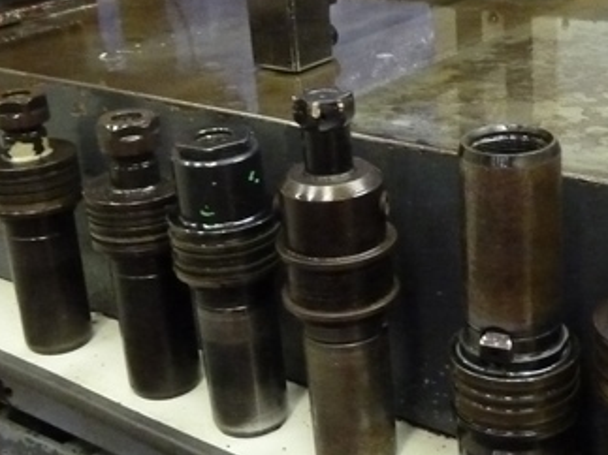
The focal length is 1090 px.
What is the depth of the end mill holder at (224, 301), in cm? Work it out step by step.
Opposite edges: (218, 127), (236, 437)
Physical size ≈ 23.5 cm
Size in the image = sqrt((236 - 218)^2 + (437 - 127)^2) = 311 px
Distance from the camera = focal length * physical size / size in the image = 1090 * 23.5 / 311 = 82.4 cm
